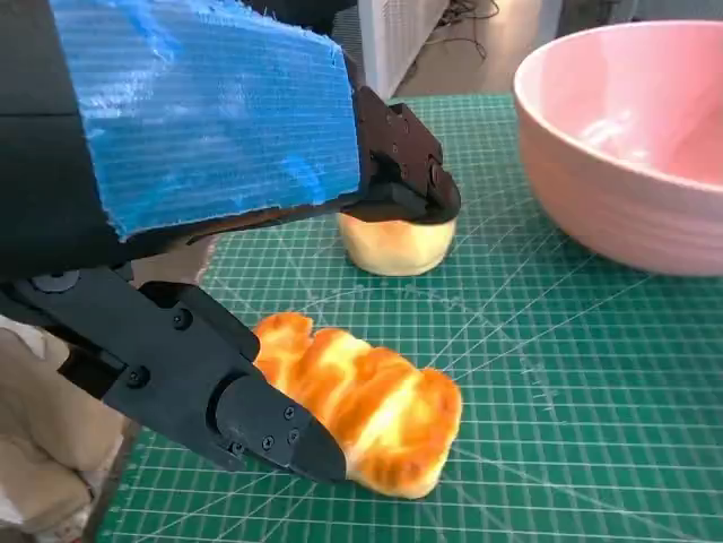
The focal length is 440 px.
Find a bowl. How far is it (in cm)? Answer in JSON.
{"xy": [633, 147], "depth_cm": 33.4}
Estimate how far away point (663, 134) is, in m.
0.33
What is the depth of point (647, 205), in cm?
20.1
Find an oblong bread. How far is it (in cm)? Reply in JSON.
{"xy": [362, 401], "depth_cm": 18.2}
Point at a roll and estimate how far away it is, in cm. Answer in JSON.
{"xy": [395, 240], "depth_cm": 26.7}
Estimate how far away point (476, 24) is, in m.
2.35
